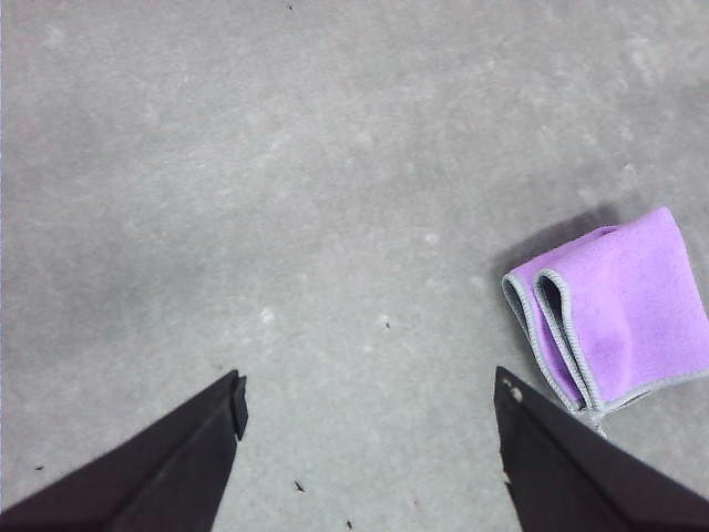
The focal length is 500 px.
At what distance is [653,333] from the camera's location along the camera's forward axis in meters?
0.359

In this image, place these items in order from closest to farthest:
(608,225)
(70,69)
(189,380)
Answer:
(189,380)
(70,69)
(608,225)

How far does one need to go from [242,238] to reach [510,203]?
198 millimetres

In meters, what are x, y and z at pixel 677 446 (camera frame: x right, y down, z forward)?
(0.222, 0.130, 0.363)

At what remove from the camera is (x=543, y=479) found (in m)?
0.098

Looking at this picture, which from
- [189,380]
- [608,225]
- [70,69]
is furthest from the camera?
[608,225]

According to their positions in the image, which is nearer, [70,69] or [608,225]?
[70,69]

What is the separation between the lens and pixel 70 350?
30.7cm

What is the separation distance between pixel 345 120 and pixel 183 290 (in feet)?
0.544

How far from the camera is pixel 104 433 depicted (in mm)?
301

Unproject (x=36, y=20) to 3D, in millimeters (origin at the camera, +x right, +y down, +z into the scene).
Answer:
(-229, -168, 344)

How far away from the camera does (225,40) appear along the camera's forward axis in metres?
0.366

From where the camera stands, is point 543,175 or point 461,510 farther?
point 543,175

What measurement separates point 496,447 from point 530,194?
0.185m

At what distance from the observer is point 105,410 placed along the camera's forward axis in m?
0.304

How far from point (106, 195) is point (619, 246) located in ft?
1.154

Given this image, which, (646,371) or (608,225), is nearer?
(646,371)

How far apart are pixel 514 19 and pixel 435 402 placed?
12.29 inches

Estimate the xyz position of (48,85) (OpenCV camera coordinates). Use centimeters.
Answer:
(-21.4, -12.0, 33.7)

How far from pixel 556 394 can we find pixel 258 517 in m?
0.212

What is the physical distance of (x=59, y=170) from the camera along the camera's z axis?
12.89 inches

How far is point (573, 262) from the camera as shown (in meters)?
0.349

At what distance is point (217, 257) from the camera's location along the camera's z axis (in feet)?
1.094
